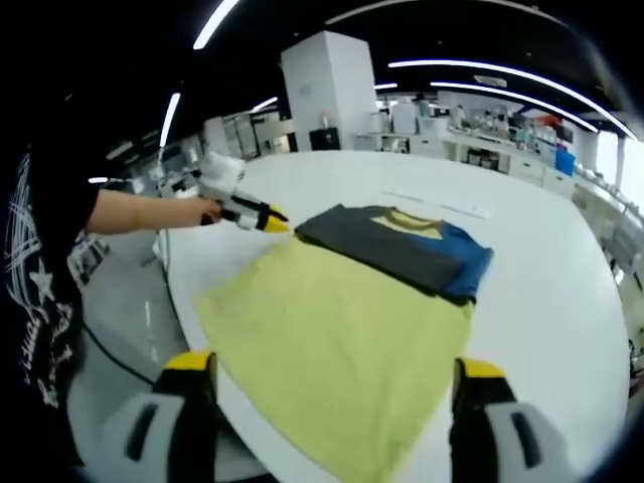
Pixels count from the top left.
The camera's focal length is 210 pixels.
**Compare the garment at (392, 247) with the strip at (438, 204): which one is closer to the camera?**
The garment

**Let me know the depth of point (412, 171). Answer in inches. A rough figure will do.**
~28 inches

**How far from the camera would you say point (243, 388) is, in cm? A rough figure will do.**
~19 centimeters

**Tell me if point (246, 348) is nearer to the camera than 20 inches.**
Yes

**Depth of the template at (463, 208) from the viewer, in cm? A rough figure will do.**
~44 centimeters

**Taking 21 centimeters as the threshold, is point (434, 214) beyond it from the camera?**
Yes

